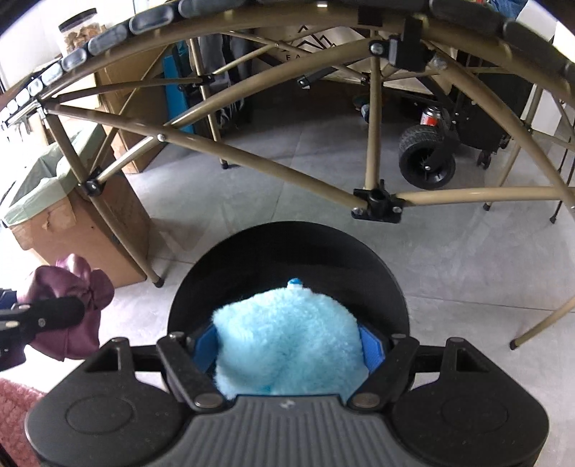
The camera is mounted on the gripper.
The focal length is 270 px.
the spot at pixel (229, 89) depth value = 0.177 m.
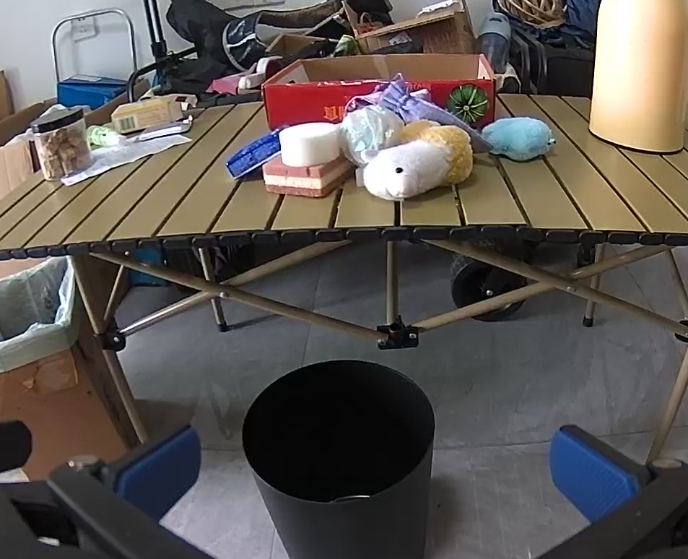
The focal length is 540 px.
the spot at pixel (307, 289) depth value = 1.319 m.
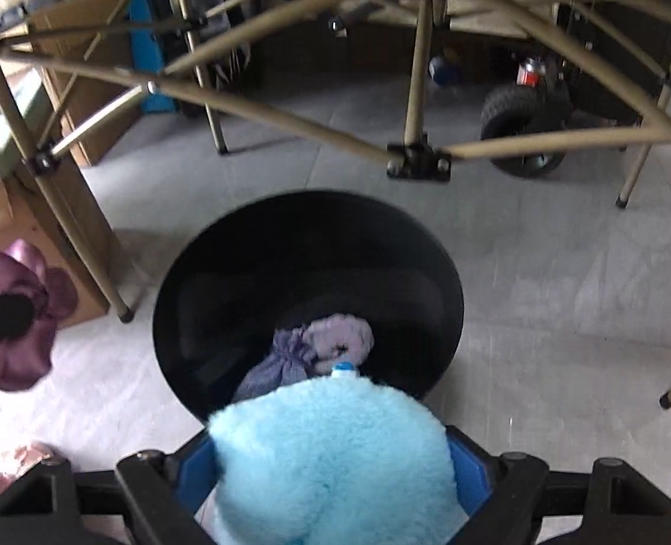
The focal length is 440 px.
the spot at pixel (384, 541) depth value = 0.090 m.
